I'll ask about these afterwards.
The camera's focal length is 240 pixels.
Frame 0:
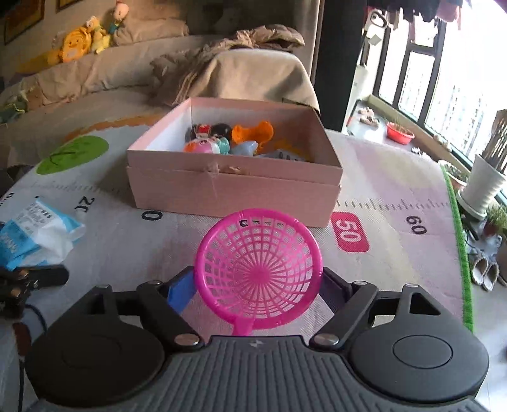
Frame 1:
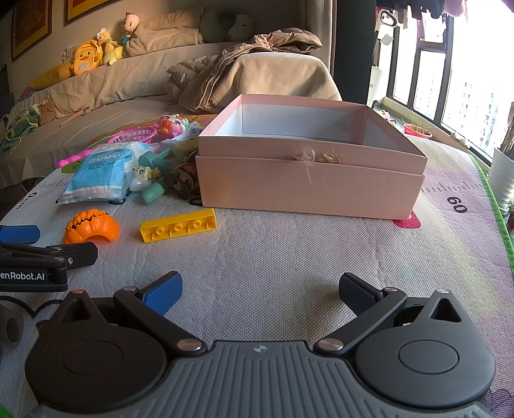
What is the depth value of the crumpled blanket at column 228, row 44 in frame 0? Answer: As far as I can tell, the crumpled blanket at column 228, row 44 in frame 0 is 24.0 inches from the camera.
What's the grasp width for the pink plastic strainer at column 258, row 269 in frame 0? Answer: The span of the pink plastic strainer at column 258, row 269 in frame 0 from edge to edge is 2.7 inches.
